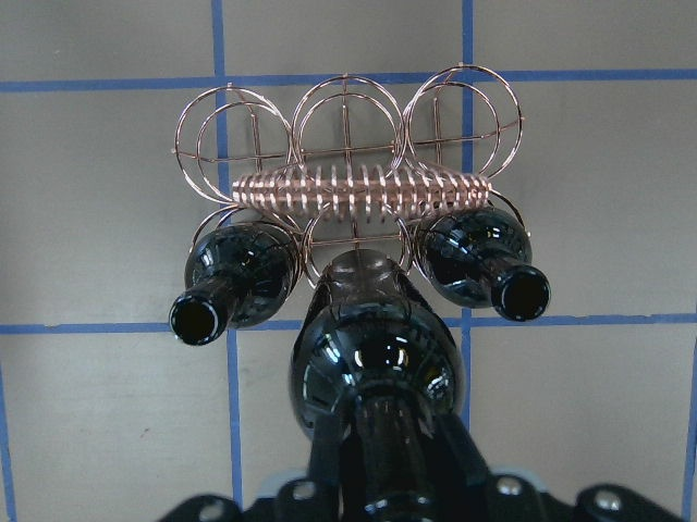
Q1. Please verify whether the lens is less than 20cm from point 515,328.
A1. no

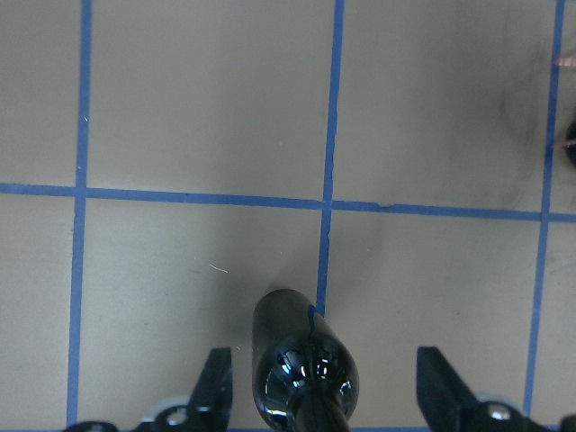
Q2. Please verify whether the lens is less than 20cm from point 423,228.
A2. no

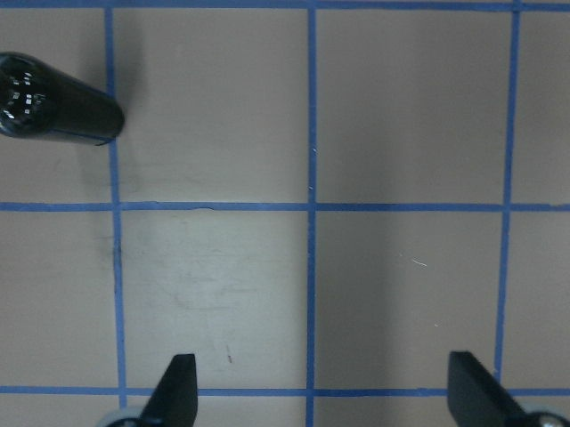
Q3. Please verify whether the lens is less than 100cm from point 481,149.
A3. yes

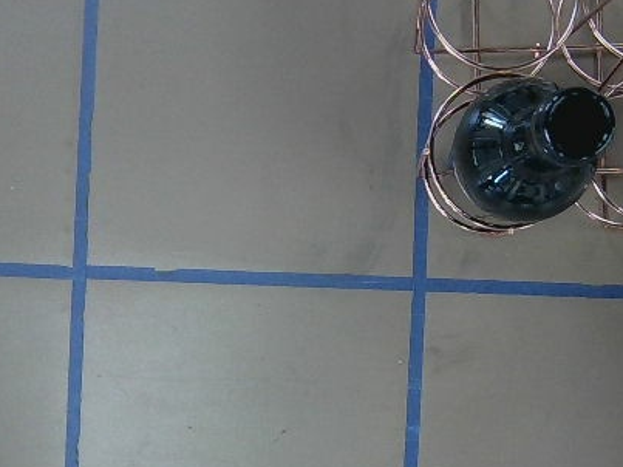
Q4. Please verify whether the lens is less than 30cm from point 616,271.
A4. no

